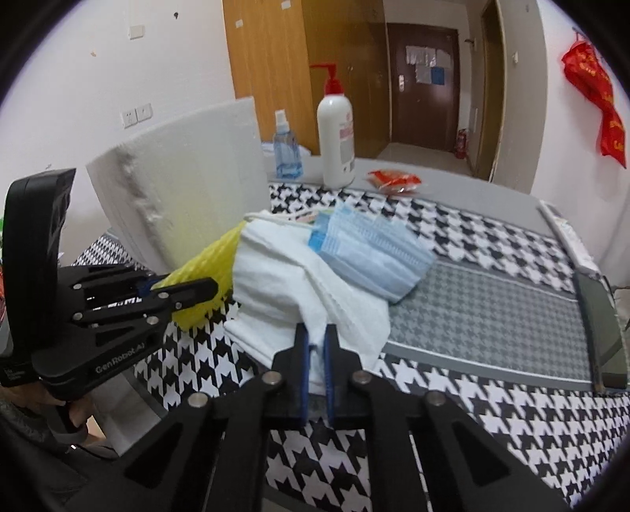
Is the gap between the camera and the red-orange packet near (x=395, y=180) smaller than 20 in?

Yes.

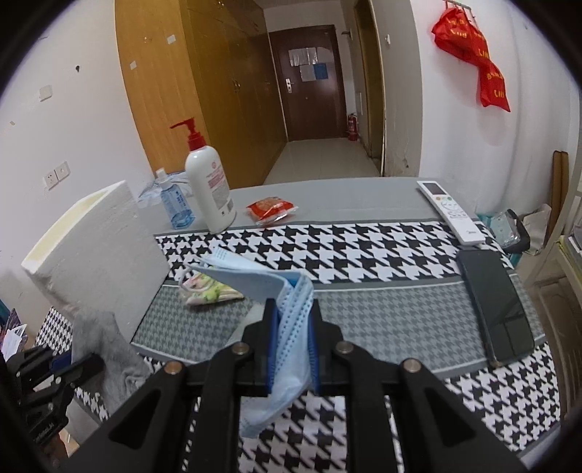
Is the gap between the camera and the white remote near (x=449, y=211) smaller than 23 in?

Yes.

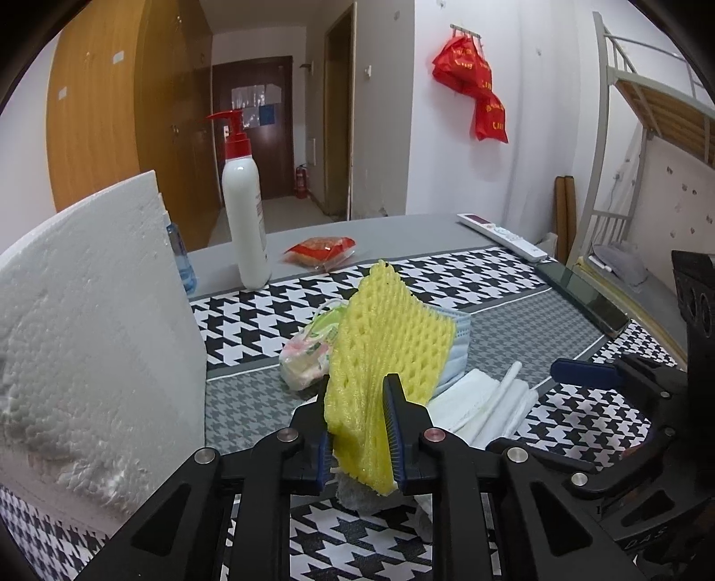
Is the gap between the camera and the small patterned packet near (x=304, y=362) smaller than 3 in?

No.

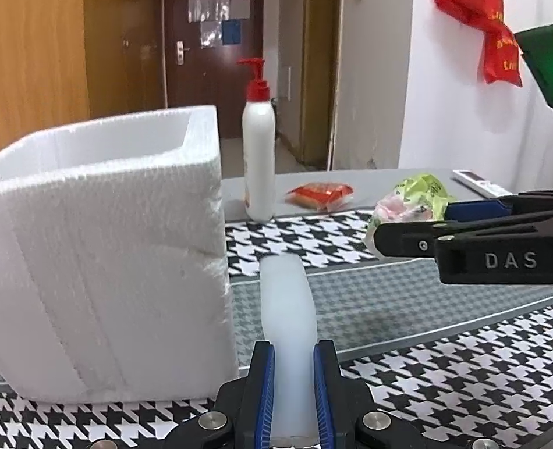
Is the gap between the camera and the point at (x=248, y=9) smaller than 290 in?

Yes.

